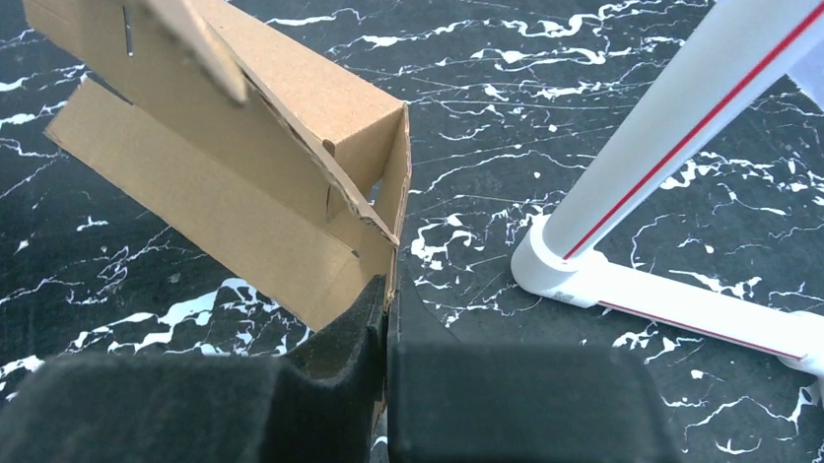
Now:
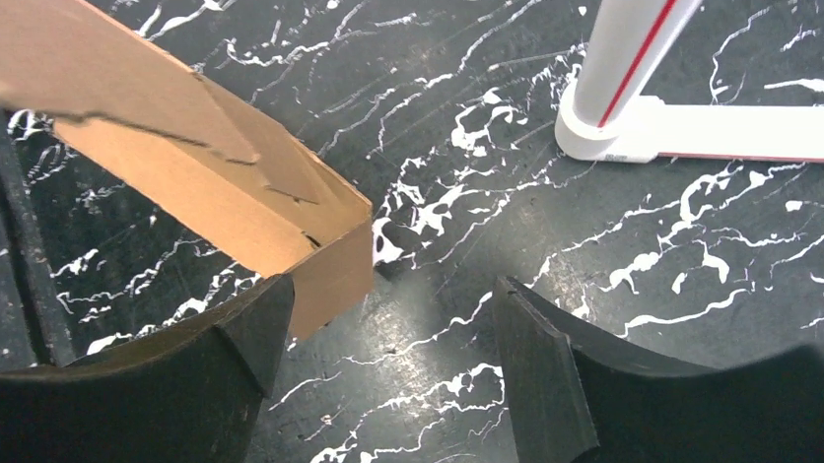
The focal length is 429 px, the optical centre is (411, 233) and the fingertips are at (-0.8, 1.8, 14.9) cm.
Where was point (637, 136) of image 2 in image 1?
[586, 280]
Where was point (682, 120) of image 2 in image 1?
[622, 277]
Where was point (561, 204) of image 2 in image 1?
[506, 332]
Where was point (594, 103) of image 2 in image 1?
[562, 239]
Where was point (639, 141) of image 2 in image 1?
[586, 285]
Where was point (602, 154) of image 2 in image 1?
[554, 289]
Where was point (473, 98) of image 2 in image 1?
[438, 216]
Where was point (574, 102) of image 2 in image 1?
[543, 234]
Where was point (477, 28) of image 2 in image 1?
[450, 161]
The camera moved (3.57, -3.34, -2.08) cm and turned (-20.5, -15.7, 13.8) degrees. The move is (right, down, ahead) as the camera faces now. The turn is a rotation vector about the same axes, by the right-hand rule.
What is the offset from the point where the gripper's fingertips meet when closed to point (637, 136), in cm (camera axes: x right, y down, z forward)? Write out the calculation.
Same point in image 1: (586, 280)
Lens distortion: small
With the camera's turn undone = (586, 280) rotated by (20.5, 15.7, -13.8) degrees = (746, 48)
Disparity in x = 746 - 637 = 109 px
Pixels from centre = 746 - 411 = 335 px
Depth = (focal length · move right - pixels from centre · move ahead) / disparity = (429 · 3.57 - 335 · (-2.08)) / 109 = (1531.53 - (-696.8)) / 109 = 2228.33 / 109 = 20.4 cm
Right of the camera = (x - centre x) · depth / focal length = (637 - 411) · 20.4 / 429 = 10.7 cm
Down from the camera = (y - centre y) · depth / focal length = (136 - 233) · 20.4 / 429 = -4.6 cm
Offset = (right, down, depth) - fingertips = (10.7, -4.6, 20.4) - (-0.8, 1.8, 14.9) = (11.5, -6.4, 5.5) cm
Between the fingers? no
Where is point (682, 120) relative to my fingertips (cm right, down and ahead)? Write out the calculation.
Same point in image 1: (622, 277)
Lens distortion: small
With the camera's turn undone = (622, 277) rotated by (20.5, 15.7, -13.8) degrees = (799, 30)
Disparity in x = 799 - 682 = 117 px
Pixels from centre = 799 - 411 = 388 px
Depth = (focal length · move right - pixels from centre · move ahead) / disparity = (429 · 3.57 - 388 · (-2.08)) / 117 = (1531.53 - (-807.04)) / 117 = 2338.57 / 117 = 20.0 cm
Right of the camera ≈ 12.8 cm
Down from the camera ≈ -5.4 cm
Offset = (right, down, depth) - fingertips = (12.8, -5.4, 20.0) - (-0.8, 1.8, 14.9) = (13.6, -7.2, 5.1) cm
Between the fingers? no
